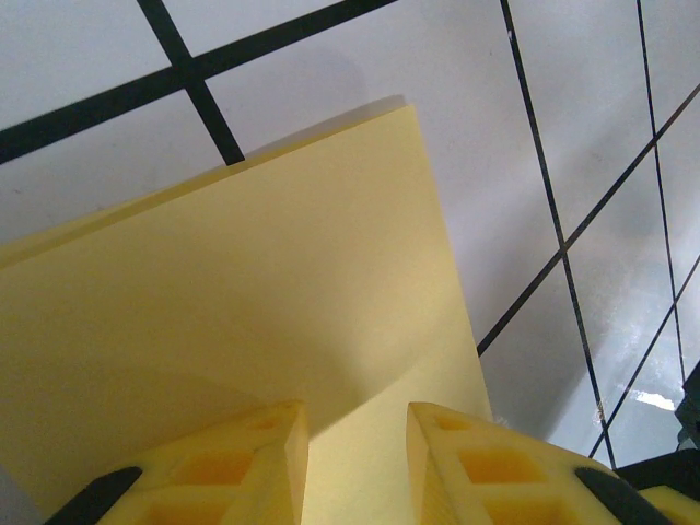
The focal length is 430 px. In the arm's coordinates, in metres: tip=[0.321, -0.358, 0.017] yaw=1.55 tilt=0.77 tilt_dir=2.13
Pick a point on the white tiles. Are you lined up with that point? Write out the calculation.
White tiles: pixel (328, 66)
Spot straight below the gripper: (336, 412)
Gap right in the picture ≈ -0.003 m
Gap up in the picture ≈ 0.076 m
Picture right, in the arm's axes = (cos(yaw), sin(yaw)) = (cos(1.55), sin(1.55)) = (0.021, 1.000)
Picture up, in the arm's axes = (-sin(yaw), cos(yaw)) = (-1.000, 0.021)
Move = gap right × picture right + gap up × picture up = -0.003 × (0.021, 1.000) + 0.076 × (-1.000, 0.021) = (-0.076, -0.001) m
Target = tip + move = (0.321, -0.358) + (-0.076, -0.001) = (0.245, -0.359) m
Length of the move = √((-0.076)² + (-0.001)²) = 0.076 m
Lined up (within 0.02 m)? 0.076 ≥ 0.02, so no
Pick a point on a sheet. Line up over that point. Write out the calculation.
Sheet: pixel (241, 295)
Spot straight below the gripper: (336, 412)
Gap right in the picture ≈ -0.024 m
Gap up in the picture ≈ 0.029 m
Picture right, in the arm's axes = (cos(yaw), sin(yaw)) = (cos(1.55), sin(1.55)) = (0.021, 1.000)
Picture up, in the arm's axes = (-sin(yaw), cos(yaw)) = (-1.000, 0.021)
Move = gap right × picture right + gap up × picture up = -0.024 × (0.021, 1.000) + 0.029 × (-1.000, 0.021) = (-0.030, -0.023) m
Target = tip + move = (0.321, -0.358) + (-0.030, -0.023) = (0.291, -0.381) m
Length of the move = √((-0.030)² + (-0.023)²) = 0.038 m
Lined up before moving (within 0.02 m)? 0.038 ≥ 0.02, so no
